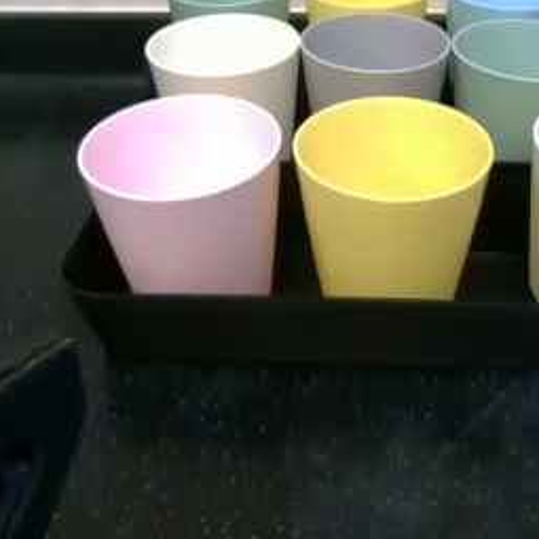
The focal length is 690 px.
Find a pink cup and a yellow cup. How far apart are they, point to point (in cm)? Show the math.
Pink cup: at (178, 157), depth ~ 28.0 cm
Yellow cup: at (394, 155), depth ~ 29.0 cm
Offset across the image ~ 8.8 cm
Depth offset = 29.0 - 28.0 = 1.0 cm
Total distance = sqrt(offset across the image**2 + depth offset**2) = sqrt(8.8**2 + 1.0**2) = 8.9 cm
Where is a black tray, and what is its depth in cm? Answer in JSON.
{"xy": [487, 330], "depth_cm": 25.8}
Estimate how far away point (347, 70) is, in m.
0.31
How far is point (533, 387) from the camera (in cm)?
27.2
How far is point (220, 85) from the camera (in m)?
0.30
